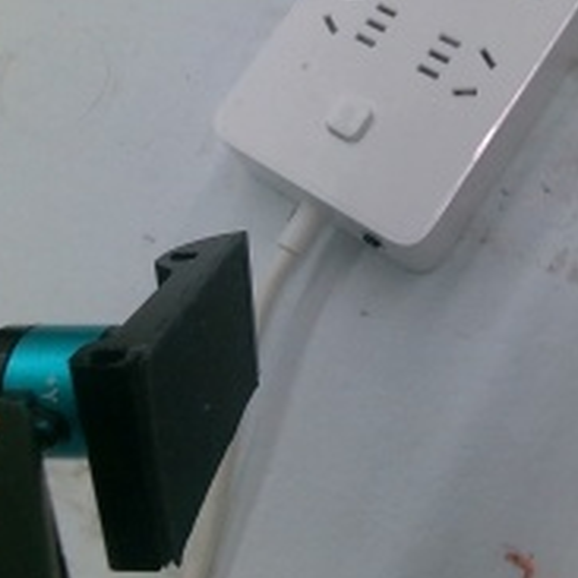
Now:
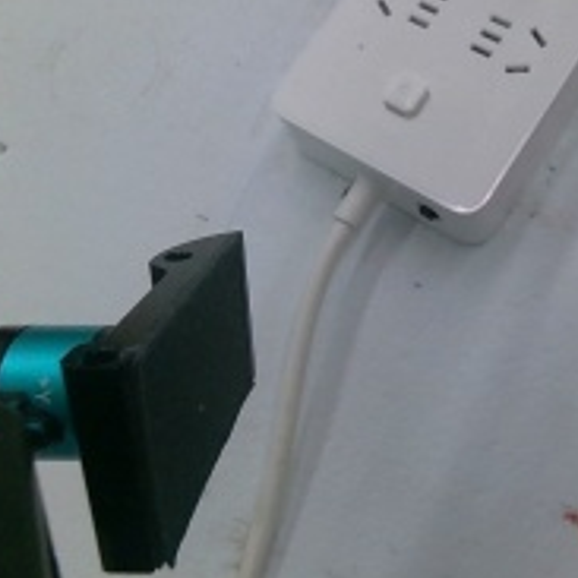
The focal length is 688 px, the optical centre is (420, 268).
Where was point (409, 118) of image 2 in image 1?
[351, 143]
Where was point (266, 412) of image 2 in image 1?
hidden
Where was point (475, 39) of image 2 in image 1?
[423, 59]
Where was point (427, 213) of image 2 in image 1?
[372, 241]
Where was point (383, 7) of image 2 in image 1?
[330, 24]
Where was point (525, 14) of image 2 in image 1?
[476, 33]
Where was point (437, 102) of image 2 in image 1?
[381, 126]
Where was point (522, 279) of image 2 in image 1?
[471, 308]
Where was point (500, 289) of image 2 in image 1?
[448, 318]
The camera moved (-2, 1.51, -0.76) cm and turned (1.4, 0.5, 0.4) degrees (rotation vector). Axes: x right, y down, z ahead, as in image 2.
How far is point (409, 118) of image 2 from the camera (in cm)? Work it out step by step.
In image 1: (351, 143)
Lens distortion: small
With the camera's turn undone = (351, 143) rotated by (-1.4, -0.5, -0.4) degrees = (344, 161)
Shift in x = 344 - 409 = -65 px
Pixels from centre = 344 - 420 = -76 px
Depth = (focal length × move right - pixels from centre × move ahead) / shift = (688 × (-2) - (-76) × (-0.76)) / (-65) = (-1376 - 57.76) / (-65) = -1433.76 / (-65) = 22.1 cm
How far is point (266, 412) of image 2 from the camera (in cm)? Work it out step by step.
In image 1: hidden, so can't triangulate
Estimated depth ≈ 23.5 cm
